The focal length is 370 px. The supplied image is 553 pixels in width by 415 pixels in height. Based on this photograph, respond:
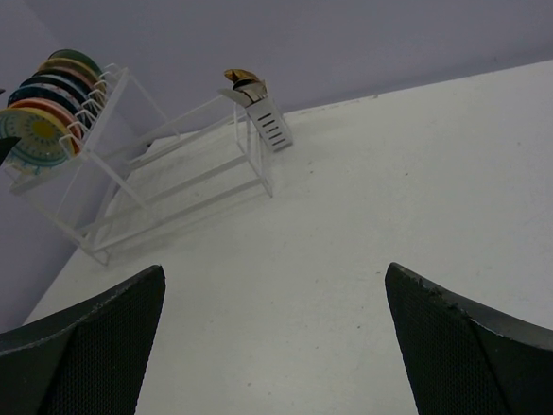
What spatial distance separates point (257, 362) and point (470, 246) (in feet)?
0.989

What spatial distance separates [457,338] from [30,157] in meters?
0.672

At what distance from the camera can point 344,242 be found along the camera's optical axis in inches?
21.04

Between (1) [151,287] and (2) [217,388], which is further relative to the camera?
(2) [217,388]

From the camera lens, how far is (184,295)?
0.607 meters

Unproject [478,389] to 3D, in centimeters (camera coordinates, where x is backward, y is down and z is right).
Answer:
(-7.9, 3.9, 4.4)

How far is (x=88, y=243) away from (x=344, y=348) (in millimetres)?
541

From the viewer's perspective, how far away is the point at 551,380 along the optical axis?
58mm

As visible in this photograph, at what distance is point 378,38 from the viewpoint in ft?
2.246

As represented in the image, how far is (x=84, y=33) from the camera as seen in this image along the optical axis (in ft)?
2.844

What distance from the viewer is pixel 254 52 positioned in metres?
0.781

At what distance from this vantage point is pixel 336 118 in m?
0.750

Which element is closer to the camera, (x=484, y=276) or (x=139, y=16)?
(x=484, y=276)

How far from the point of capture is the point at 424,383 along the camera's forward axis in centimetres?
10.7

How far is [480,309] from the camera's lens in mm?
94

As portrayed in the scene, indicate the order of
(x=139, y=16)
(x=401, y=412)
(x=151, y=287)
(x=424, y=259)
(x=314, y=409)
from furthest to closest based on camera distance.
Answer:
(x=139, y=16), (x=424, y=259), (x=314, y=409), (x=401, y=412), (x=151, y=287)

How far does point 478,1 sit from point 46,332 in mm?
729

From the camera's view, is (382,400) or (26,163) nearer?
(382,400)

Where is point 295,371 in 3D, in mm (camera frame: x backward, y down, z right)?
(-438, 197, 23)

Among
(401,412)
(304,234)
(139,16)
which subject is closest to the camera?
(401,412)

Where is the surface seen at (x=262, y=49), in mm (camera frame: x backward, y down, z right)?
(-772, -324, -29)

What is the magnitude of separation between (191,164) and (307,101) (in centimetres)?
30.7

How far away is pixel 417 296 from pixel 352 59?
2.303ft
